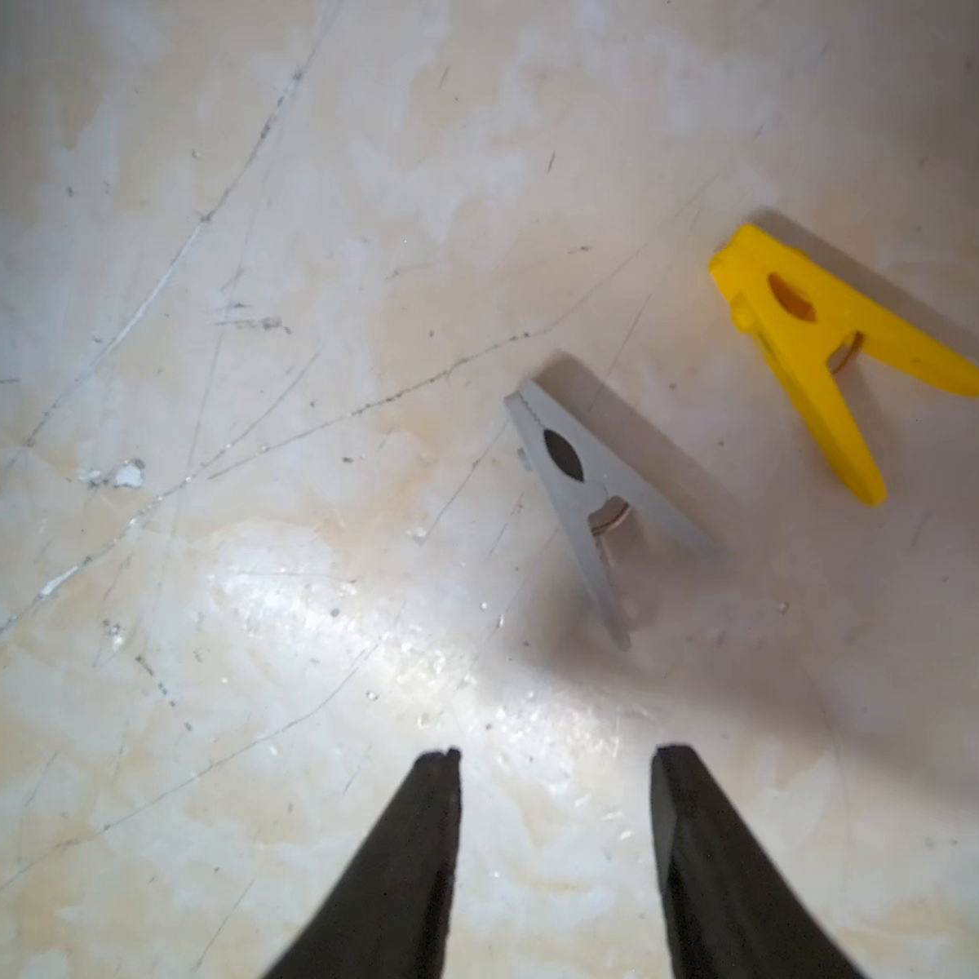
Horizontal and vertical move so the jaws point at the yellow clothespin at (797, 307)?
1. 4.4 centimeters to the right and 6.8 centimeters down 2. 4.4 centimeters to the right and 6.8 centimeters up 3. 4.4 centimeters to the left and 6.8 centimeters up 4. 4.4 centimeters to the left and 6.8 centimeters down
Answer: 2
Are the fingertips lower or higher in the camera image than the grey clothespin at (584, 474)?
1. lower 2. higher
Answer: 1
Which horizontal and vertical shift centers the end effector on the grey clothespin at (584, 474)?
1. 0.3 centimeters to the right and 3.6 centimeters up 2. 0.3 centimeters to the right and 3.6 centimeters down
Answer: 1
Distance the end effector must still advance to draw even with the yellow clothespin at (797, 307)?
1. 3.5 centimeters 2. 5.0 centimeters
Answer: 2
